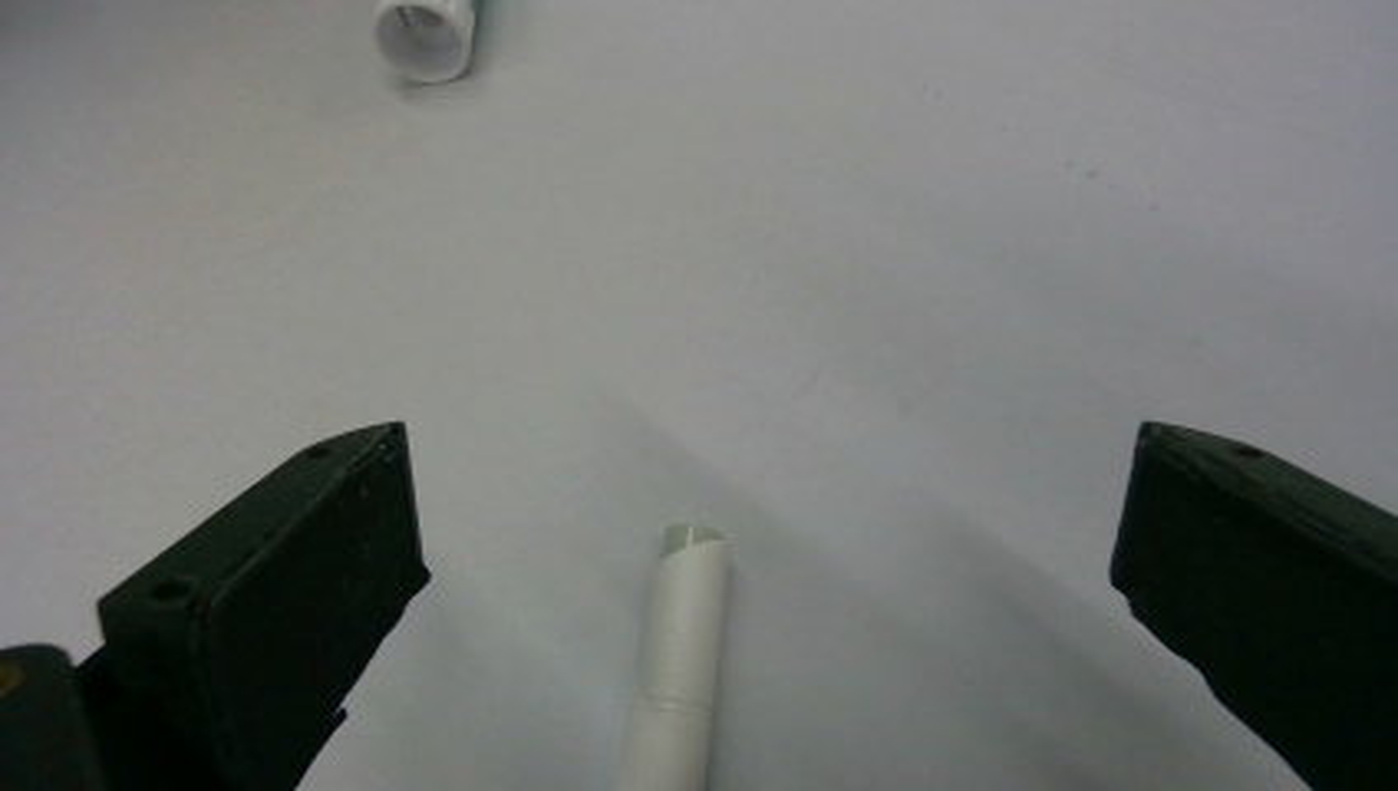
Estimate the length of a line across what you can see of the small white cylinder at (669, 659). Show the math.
True size ≈ 1.2 cm
Endpoints: (641, 655), (716, 666)
Size in the image = √((716 − 641)² + (666 − 655)²) = 76 px
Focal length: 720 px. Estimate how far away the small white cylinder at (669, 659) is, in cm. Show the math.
Distance = focal length × true size / size in the image = 720 × 1.2 / 76 = 11.4 cm
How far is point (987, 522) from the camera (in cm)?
12.4
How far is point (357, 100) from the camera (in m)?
0.21
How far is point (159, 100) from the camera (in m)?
0.22
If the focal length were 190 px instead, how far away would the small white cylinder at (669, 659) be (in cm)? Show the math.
Distance = focal length × true size / size in the image = 190 × 1.2 / 76 = 3.0 cm
